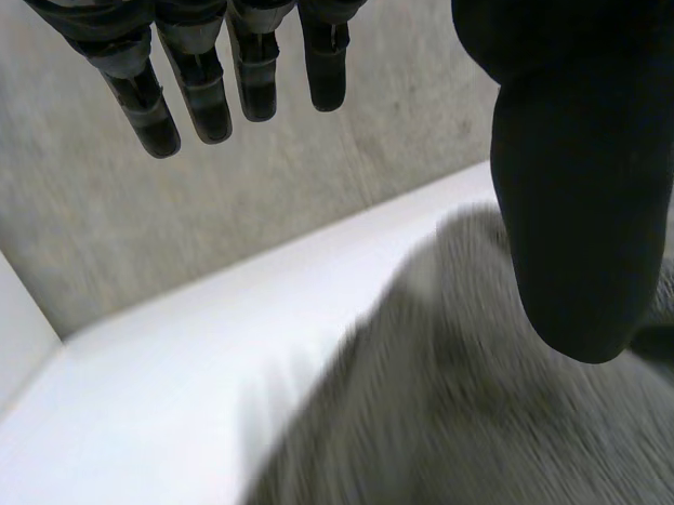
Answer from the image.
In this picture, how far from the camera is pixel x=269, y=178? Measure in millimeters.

715

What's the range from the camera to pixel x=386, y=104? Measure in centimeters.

73.0

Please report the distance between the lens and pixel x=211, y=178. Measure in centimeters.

69.2

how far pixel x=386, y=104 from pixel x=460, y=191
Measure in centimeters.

19.7

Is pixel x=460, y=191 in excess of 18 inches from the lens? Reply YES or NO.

YES

